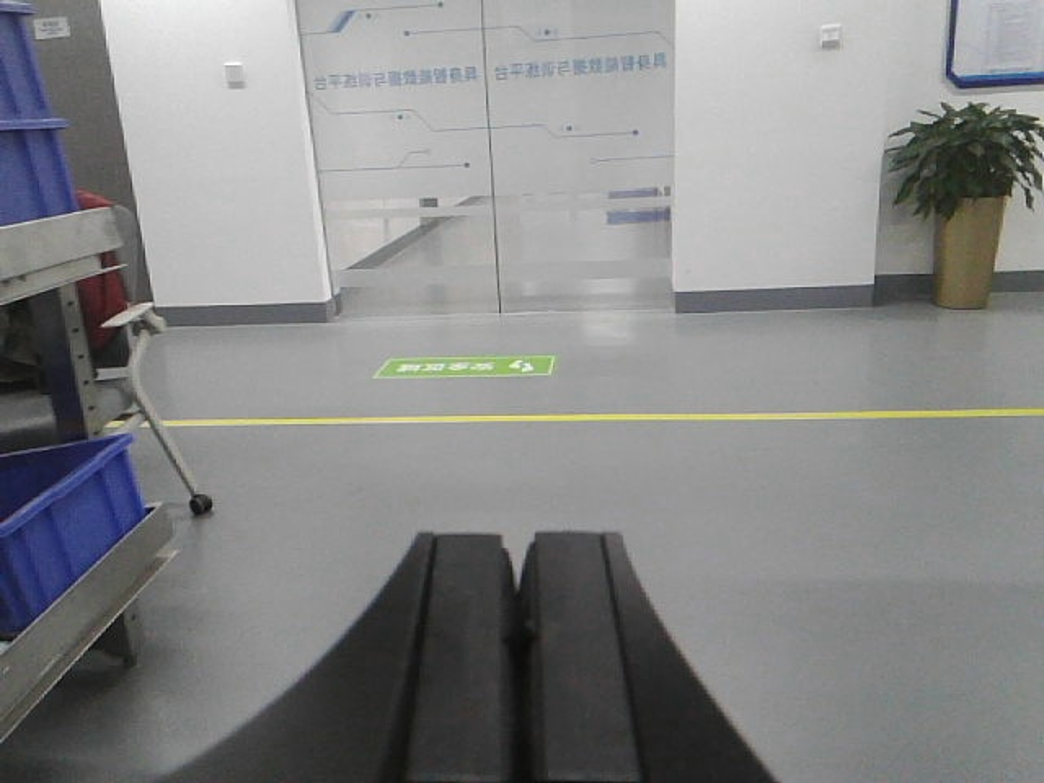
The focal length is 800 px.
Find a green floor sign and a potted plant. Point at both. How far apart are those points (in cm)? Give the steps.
Green floor sign: at (464, 367), depth ≈ 331.7 cm
Potted plant: at (968, 186), depth ≈ 352.6 cm
Difference across the image ≈ 232.7 cm
Depth difference = 352.6 − 331.7 = 20.9 cm
Straight-line distance = √(difference across the image² + depth difference²) = √(232.7² + 20.9²) = 233.6 cm
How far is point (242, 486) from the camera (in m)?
2.342
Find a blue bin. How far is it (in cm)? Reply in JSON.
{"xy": [57, 522], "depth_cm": 121.8}
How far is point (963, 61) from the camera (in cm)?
365.4
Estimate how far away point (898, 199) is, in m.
3.766
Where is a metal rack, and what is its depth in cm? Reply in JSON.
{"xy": [92, 594], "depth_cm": 125.1}
